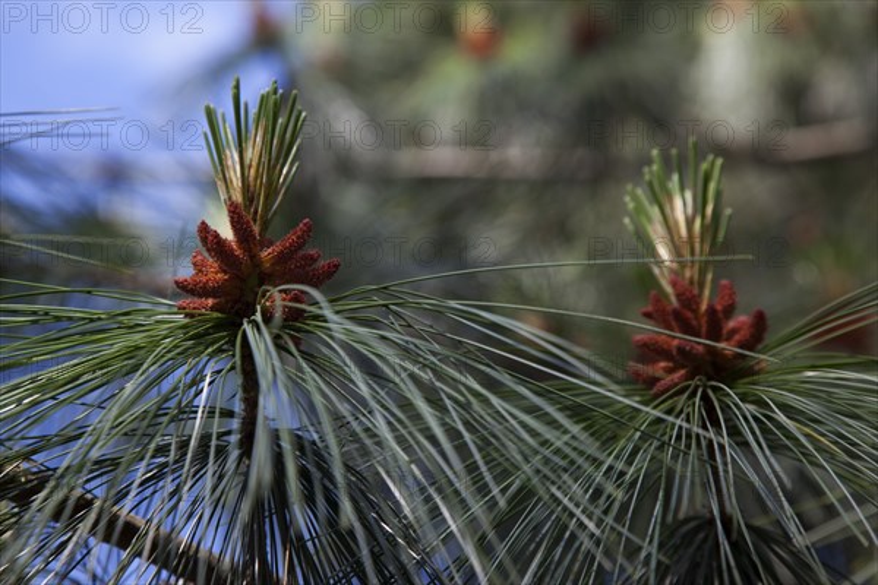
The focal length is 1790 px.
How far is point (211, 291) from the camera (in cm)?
69.7
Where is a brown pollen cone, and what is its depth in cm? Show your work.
Location: (252, 269)
Edges: (174, 280), (338, 262)
Apparent span = √((338 - 174)² + (280 - 262)²) = 165 px
Real span ≈ 6.5 cm
Depth = focal length · real span / apparent span = 1790 · 6.5 / 165 = 70.5 cm
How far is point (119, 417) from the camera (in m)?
0.633
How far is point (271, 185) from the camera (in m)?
0.736
